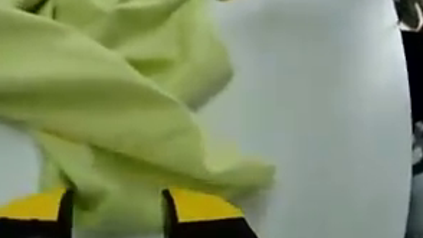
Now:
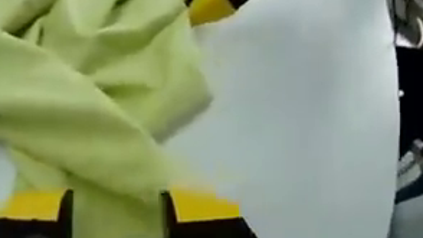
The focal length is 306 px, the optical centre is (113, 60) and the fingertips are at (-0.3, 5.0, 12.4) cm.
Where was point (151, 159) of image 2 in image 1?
[188, 130]
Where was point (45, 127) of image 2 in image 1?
[69, 104]
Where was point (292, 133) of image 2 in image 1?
[313, 107]
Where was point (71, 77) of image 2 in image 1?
[95, 50]
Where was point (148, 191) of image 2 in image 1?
[185, 164]
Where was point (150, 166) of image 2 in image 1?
[187, 138]
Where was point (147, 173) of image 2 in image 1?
[183, 145]
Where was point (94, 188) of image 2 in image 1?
[126, 163]
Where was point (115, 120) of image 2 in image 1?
[147, 92]
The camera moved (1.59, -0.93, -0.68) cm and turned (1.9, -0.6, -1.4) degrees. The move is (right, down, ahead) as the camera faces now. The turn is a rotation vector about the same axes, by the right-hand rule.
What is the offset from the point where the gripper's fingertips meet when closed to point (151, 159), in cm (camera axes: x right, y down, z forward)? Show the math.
Same point in image 1: (188, 130)
Lens distortion: small
Without the rotation = (188, 130) rotated by (-1.9, 0.6, 1.4) degrees = (190, 143)
Disparity in x = 190 − 151 = 39 px
Pixels from centre = 190 − 113 = 77 px
Depth = (focal length × move right − pixels from centre × move ahead) / disparity = (306 × 1.59 − 77 × (-0.68)) / 39 = (486.54 − (-52.36)) / 39 = 538.9 / 39 = 13.8 cm
Right of the camera ≈ 1.8 cm
Down from the camera ≈ 4.6 cm
From the fingertips = (right, down, depth) − fingertips = (1.8, 4.6, 13.8) − (-0.3, 5.0, 12.4) = (2.1, -0.4, 1.4) cm
Between the fingers? maybe
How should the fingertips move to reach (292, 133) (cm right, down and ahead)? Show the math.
Same point in image 1: (313, 107)
Lens distortion: too large to triangulate
Estimated depth ≈ 18.5 cm
Right of the camera ≈ 12.7 cm
Down from the camera ≈ 5.1 cm
From the fingertips = (right, down, depth) − fingertips = (12.7, 5.1, 18.5) − (-0.3, 5.0, 12.4) = (13.0, 0.1, 6.1) cm
Between the fingers? no
